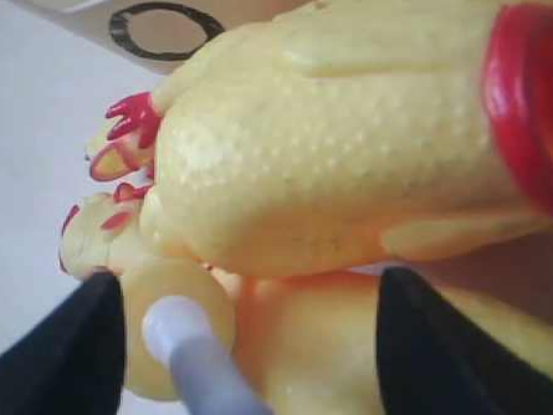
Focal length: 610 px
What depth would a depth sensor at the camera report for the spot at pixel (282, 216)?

0.161 m

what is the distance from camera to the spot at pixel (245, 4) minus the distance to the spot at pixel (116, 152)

-0.049 m

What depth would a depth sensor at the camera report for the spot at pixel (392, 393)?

0.107 m

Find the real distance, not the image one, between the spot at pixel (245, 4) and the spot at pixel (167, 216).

0.132 m

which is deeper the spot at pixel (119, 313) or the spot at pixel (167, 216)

the spot at pixel (167, 216)

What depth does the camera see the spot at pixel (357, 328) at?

0.170 m

